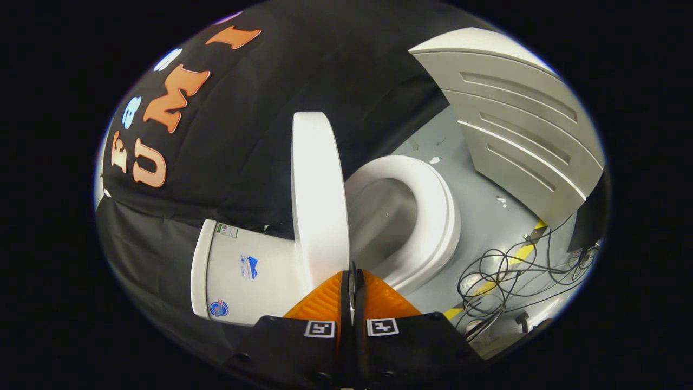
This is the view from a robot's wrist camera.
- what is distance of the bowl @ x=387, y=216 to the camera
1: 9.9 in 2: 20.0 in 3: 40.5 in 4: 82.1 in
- 2
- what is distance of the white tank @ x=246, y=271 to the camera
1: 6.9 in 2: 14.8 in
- 2
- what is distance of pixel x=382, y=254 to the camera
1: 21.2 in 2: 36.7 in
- 1
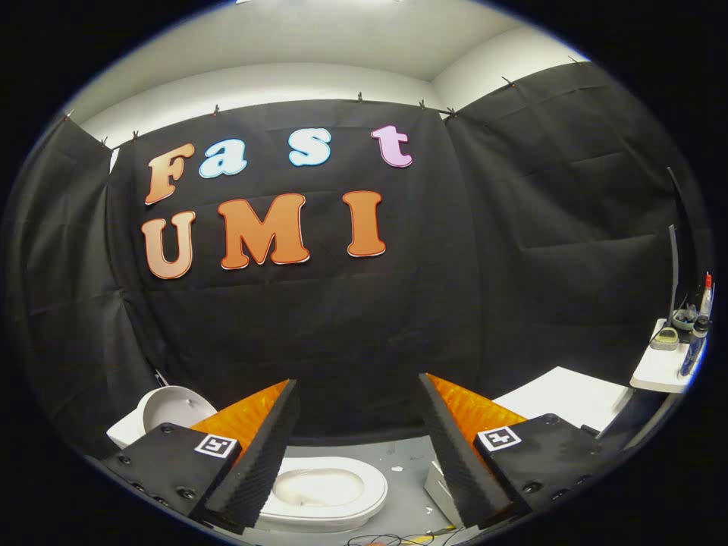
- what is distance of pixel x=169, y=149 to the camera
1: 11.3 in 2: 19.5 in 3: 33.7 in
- 3
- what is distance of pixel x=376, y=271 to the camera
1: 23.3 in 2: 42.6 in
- 2
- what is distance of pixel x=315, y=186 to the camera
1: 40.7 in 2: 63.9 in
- 1
